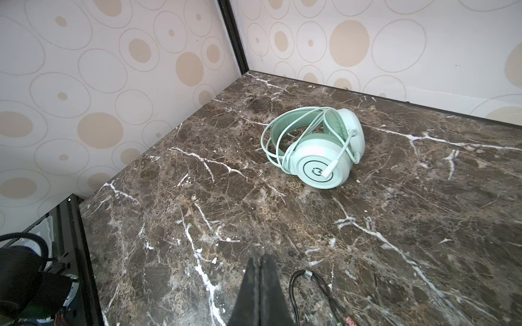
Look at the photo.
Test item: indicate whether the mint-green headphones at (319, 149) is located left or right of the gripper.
Right.
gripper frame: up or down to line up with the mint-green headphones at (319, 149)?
Down.
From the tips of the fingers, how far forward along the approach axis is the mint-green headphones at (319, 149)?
~0.206 m.
